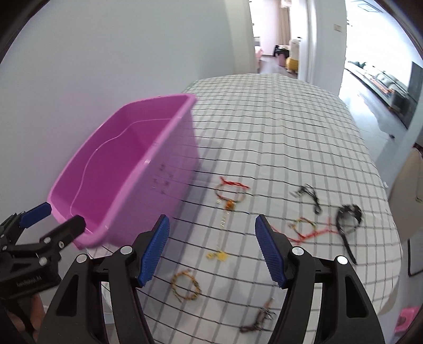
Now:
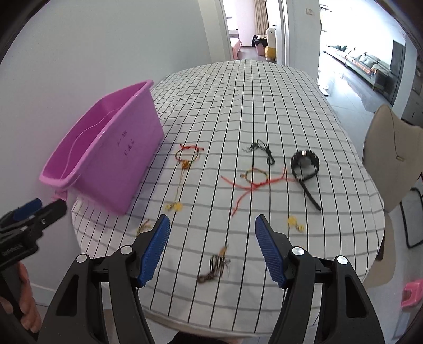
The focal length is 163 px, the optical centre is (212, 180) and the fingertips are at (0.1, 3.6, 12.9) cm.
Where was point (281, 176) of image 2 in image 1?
[326, 228]
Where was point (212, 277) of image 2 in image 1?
[255, 328]
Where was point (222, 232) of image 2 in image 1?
[267, 286]
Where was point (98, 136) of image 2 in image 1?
[137, 171]
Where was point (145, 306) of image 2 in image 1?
out of view
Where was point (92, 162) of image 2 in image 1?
[126, 204]
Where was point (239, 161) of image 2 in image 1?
[287, 207]
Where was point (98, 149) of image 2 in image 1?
[136, 189]
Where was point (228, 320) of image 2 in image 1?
out of view
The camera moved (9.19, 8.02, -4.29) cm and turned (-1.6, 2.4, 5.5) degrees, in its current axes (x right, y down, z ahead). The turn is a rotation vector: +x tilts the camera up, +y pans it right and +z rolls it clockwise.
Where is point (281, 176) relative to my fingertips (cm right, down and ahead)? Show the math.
Same point in image 1: (326, 228)
Lens distortion: too large to triangulate
Depth ≈ 33.6 cm
Right of the camera ≈ 15.4 cm
Down from the camera ≈ -0.9 cm
Offset = (right, down, depth) - fingertips = (15.4, -0.9, 33.6) - (0.1, 3.6, 12.9) = (15.3, -4.5, 20.7) cm
Would the fingertips close on that exact spot? no
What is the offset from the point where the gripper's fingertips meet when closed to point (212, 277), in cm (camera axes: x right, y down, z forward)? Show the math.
Same point in image 1: (255, 328)
Lens distortion: too large to triangulate
Depth ≈ 24.5 cm
Right of the camera ≈ 0.0 cm
Down from the camera ≈ 16.7 cm
Offset = (right, down, depth) - fingertips = (0.0, 16.7, 24.5) - (0.1, 3.6, 12.9) = (-0.1, 13.1, 11.6) cm
Would the fingertips close on that exact spot? no
